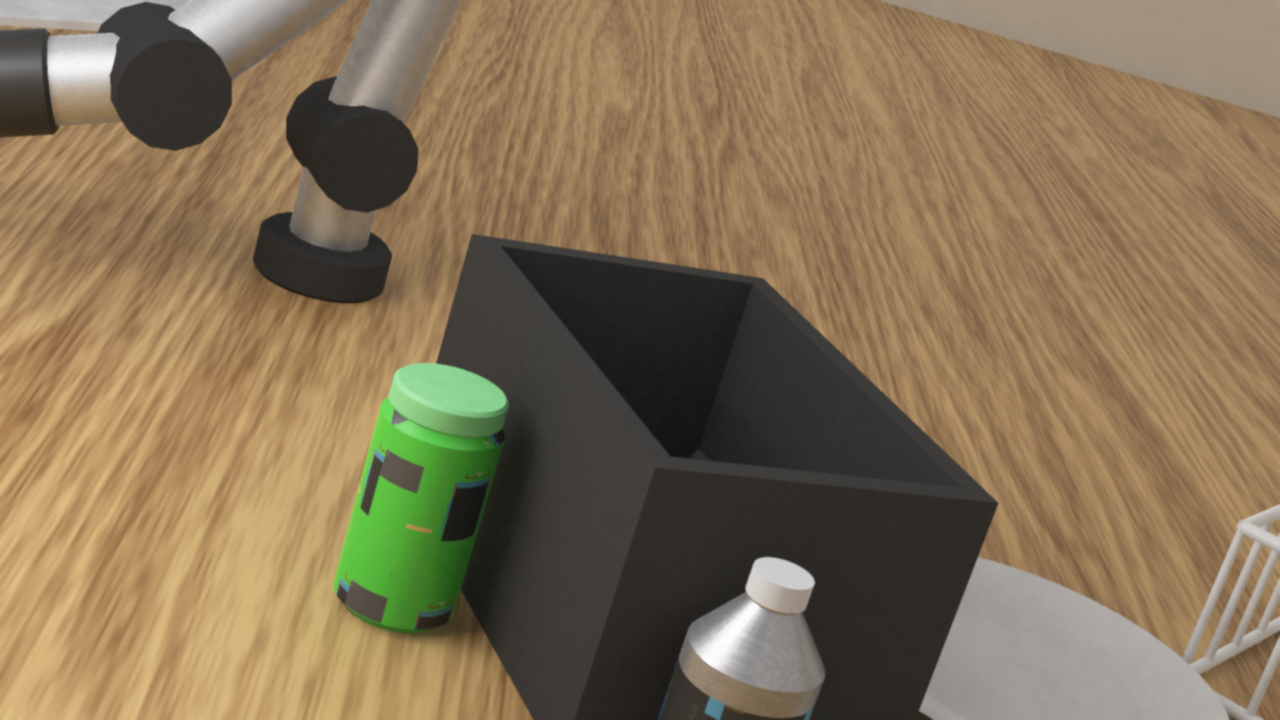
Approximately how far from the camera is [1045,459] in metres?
1.70

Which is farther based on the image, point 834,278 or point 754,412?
point 834,278

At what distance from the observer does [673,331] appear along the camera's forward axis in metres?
1.31

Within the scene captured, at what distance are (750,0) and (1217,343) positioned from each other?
132.1 cm

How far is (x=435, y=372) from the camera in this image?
112.8 cm

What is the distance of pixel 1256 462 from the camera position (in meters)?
1.85

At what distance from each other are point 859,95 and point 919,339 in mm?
1019

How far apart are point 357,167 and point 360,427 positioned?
0.25 metres

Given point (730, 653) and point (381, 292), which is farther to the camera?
point (381, 292)

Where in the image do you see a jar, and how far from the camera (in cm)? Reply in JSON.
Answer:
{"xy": [421, 498], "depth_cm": 110.1}

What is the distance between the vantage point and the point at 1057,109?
3.21m

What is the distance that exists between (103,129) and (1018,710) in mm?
955

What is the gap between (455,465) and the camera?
1.10 metres

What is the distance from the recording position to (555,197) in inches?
78.34

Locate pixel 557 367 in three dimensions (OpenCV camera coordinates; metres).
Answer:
(-0.044, 0.004, 1.116)

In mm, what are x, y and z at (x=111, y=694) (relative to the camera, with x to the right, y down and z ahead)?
(-251, 159, 1002)

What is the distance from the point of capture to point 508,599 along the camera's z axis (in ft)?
3.74

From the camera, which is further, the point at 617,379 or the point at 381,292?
the point at 381,292
